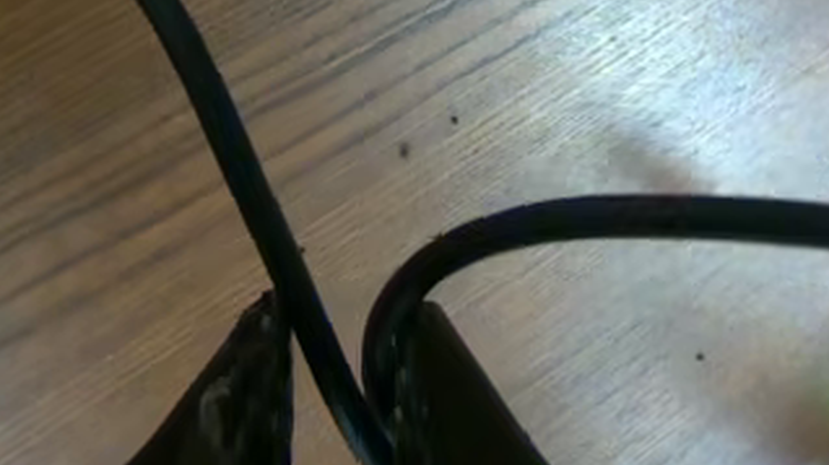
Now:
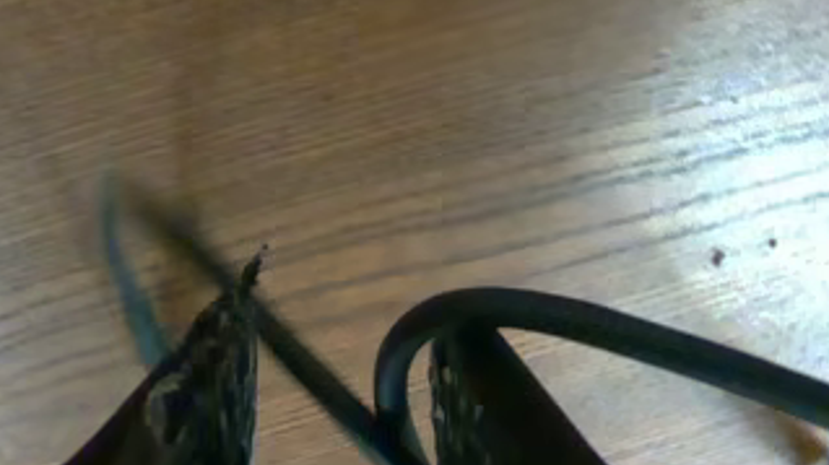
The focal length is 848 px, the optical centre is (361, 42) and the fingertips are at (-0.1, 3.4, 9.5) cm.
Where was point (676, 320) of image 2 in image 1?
[388, 222]
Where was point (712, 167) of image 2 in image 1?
[365, 64]
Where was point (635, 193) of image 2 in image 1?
[294, 113]
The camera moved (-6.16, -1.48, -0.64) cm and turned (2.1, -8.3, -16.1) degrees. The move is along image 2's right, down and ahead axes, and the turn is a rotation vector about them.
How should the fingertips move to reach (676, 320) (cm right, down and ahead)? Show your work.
Same point in image 1: (388, 222)
Lens distortion: small
Corrected for the turn = (388, 222) rotated by (-2.1, 8.3, 16.1) degrees = (455, 274)
Parallax in x = 455 − 676 = -221 px
Pixels from centre = 455 − 361 = 94 px
Depth = (focal length × move right − pixels from centre × move ahead) ÷ parallax = (848 × (-6.16) − 94 × (-0.64)) ÷ (-221) = (-5223.68 − (-60.16)) ÷ (-221) = -5163.52 ÷ (-221) = 23.4 cm
Right of the camera ≈ 8.8 cm
Down from the camera ≈ 7.7 cm
From the fingertips = (right, down, depth) − fingertips = (8.8, 7.7, 23.4) − (-0.1, 3.4, 9.5) = (8.9, 4.3, 13.9) cm
Would the fingertips close on that exact spot? no
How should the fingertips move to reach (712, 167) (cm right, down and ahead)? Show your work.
Same point in image 1: (365, 64)
Lens distortion: small
Corrected for the turn = (365, 64) rotated by (-2.1, 8.3, 16.1) degrees = (477, 113)
Parallax in x = 477 − 712 = -235 px
Pixels from centre = 477 − 361 = 116 px
Depth = (focal length × move right − pixels from centre × move ahead) ÷ parallax = (848 × (-6.16) − 116 × (-0.64)) ÷ (-235) = (-5223.68 − (-74.24)) ÷ (-235) = -5149.44 ÷ (-235) = 21.9 cm
Right of the camera = (x − centre x) × depth ÷ focal length = (712 − 361) × 21.9 ÷ 848 = 9.1 cm
Down from the camera = (y − centre y) × depth ÷ focal length = (167 − 42) × 21.9 ÷ 848 = 3.2 cm
From the fingertips = (right, down, depth) − fingertips = (9.1, 3.2, 21.9) − (-0.1, 3.4, 9.5) = (9.2, -0.2, 12.4) cm
Would the fingertips close on that exact spot? no
